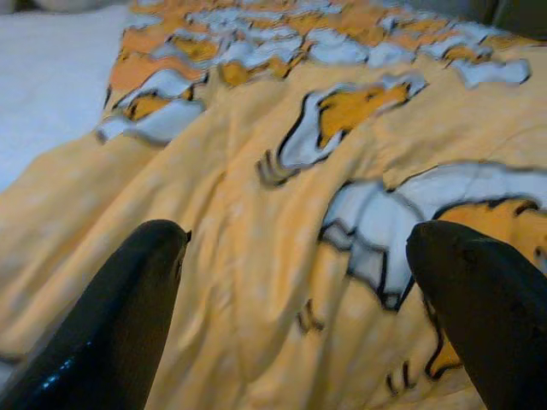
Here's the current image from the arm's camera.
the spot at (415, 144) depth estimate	34.8cm
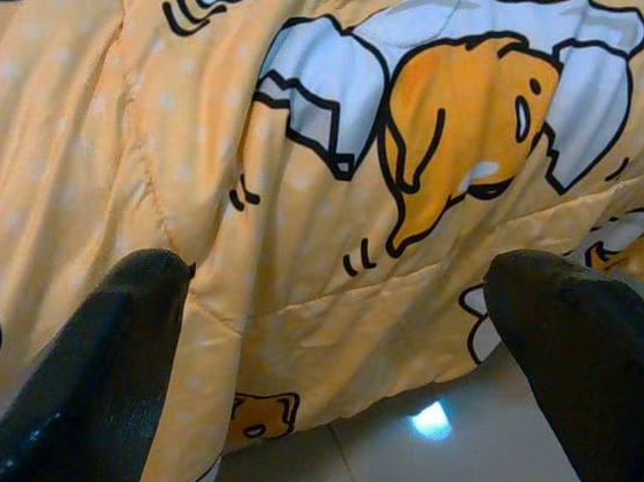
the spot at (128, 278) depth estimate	8.1cm
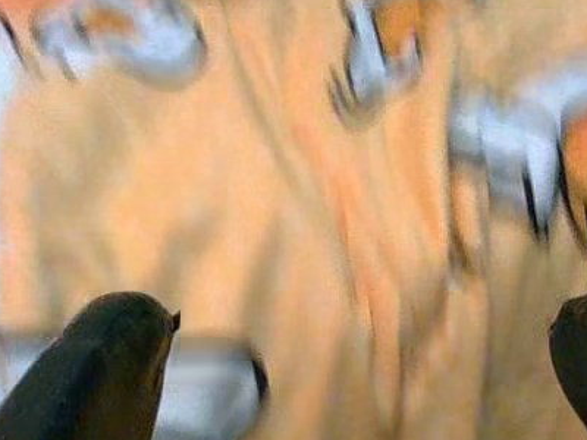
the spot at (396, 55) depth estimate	43.4cm
